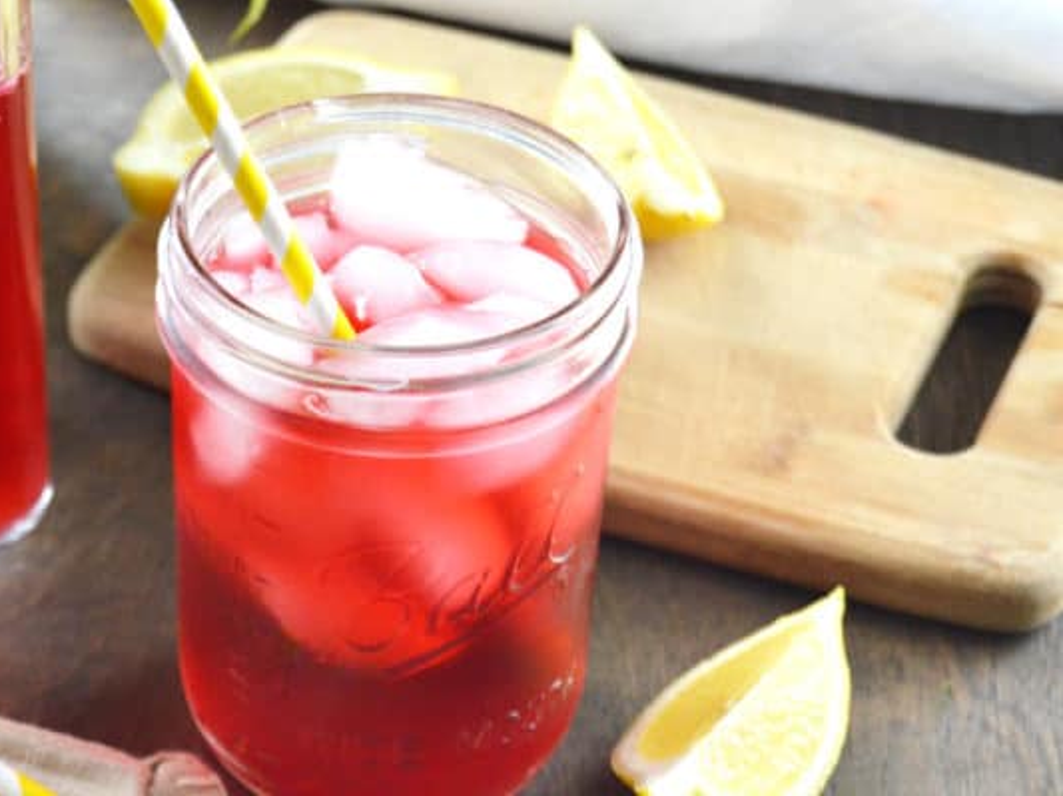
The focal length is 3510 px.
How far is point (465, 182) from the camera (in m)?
0.639
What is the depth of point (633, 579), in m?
0.698
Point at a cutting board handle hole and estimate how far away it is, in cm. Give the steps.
Location: (968, 370)
Edges: (926, 449), (1022, 260)
Size in pixels = sqrt((1022 - 926)**2 + (449 - 260)**2) = 212 px
Real size ~ 4.6 cm
Distance = focal length * real size / size in pixels = 3510 * 4.6 / 212 = 76.2 cm
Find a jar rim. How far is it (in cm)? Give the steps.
Location: (443, 116)
Edges: (172, 216), (635, 224)
Size in pixels = sqrt((635 - 172)**2 + (224 - 216)**2) = 463 px
Real size ~ 8.3 cm
Distance = focal length * real size / size in pixels = 3510 * 8.3 / 463 = 62.9 cm
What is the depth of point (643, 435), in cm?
71.2
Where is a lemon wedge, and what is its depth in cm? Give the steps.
Location: (246, 96)
Edges: (114, 164), (441, 72)
Size in pixels = sqrt((441 - 114)**2 + (164 - 72)**2) = 340 px
Real size ~ 7.6 cm
Distance = focal length * real size / size in pixels = 3510 * 7.6 / 340 = 78.5 cm
